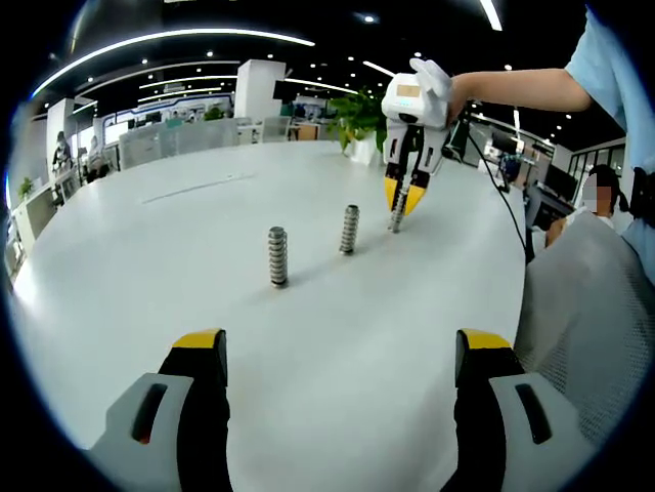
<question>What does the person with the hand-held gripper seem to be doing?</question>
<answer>Picking up or placing a spring-like metal piece</answer>
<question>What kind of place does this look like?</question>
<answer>It looks like a large open-plan office with a dark ceiling and bright strip lights.</answer>
<question>What's the z-distance of pixel (460, 363) from the camera in cm? Leave out the unit.</question>
<answer>7.9</answer>
<question>How much is the distance from pixel (175, 104) to the sprung pins located at (275, 256) in cm? Leave out the unit.</question>
<answer>672.6</answer>
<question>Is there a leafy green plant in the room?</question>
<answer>Yes, there is a leafy green plant in a white pot.</answer>
